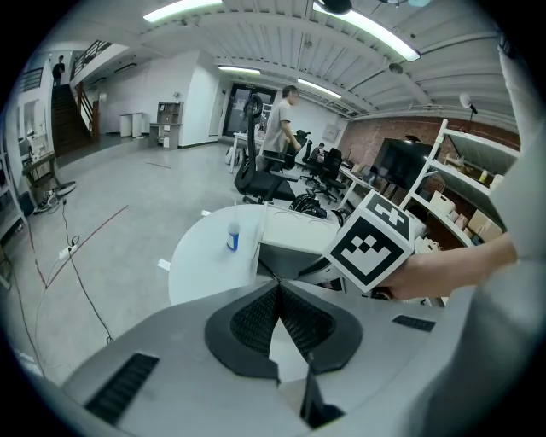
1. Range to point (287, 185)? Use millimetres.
Its depth is about 1299mm.
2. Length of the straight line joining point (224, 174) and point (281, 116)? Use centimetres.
Somewhere around 146.3cm.
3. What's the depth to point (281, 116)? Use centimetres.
That's 121.3cm.
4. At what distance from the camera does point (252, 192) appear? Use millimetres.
Maybe 1078mm.
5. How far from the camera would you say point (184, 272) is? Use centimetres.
Depth: 21.2cm.
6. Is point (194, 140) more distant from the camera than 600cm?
No
